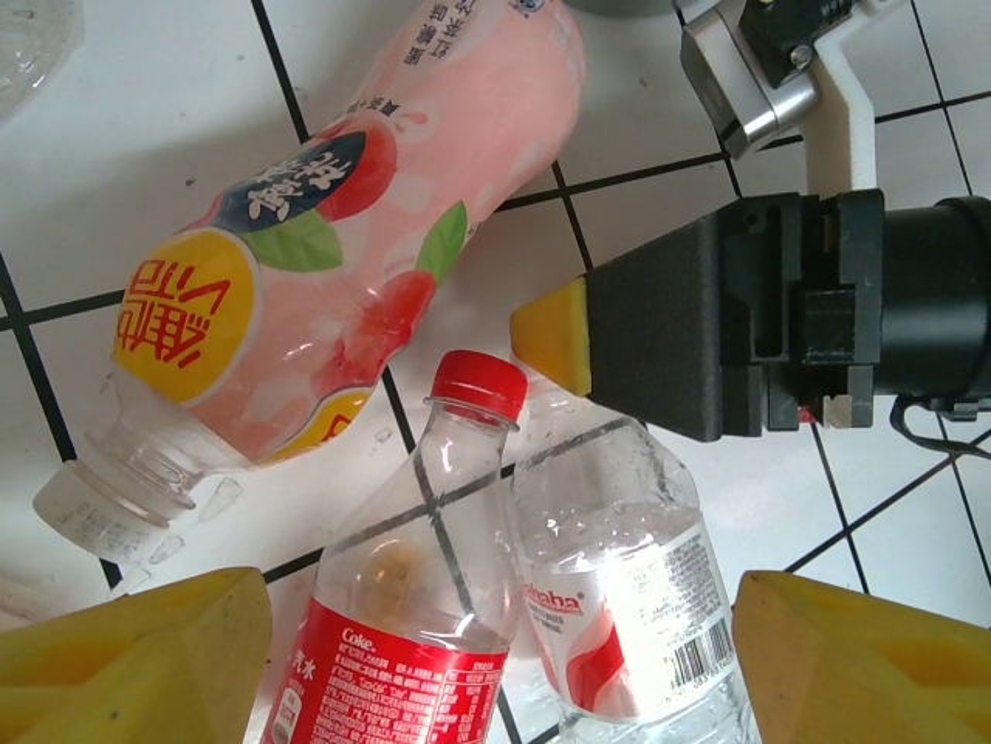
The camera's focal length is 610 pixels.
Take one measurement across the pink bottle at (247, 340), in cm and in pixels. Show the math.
Real span ≈ 20.1 cm
Edge pixels: (48, 523), (580, 37)
Span in pixels = √((580 − 48)² + (523 − 37)²) = 721 px
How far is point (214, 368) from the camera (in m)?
0.142
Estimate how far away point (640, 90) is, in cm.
28.4
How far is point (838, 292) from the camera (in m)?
0.149
